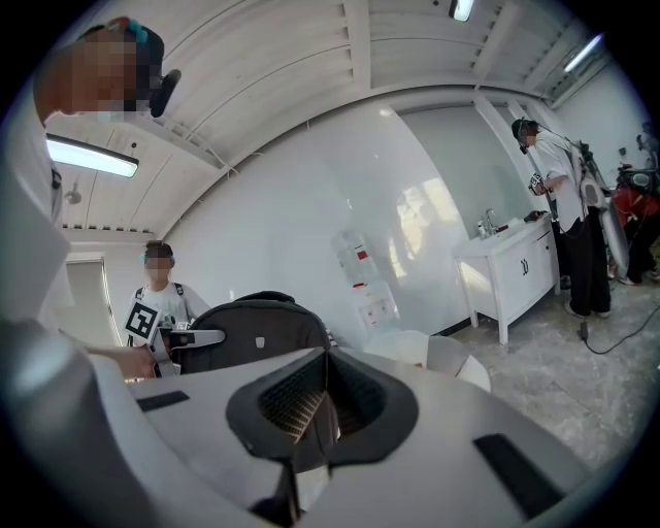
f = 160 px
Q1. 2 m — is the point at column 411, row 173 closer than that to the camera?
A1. Yep.

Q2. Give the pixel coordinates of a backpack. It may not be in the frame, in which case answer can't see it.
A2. column 249, row 330

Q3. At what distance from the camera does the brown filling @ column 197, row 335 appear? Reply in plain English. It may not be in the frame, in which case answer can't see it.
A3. can't see it

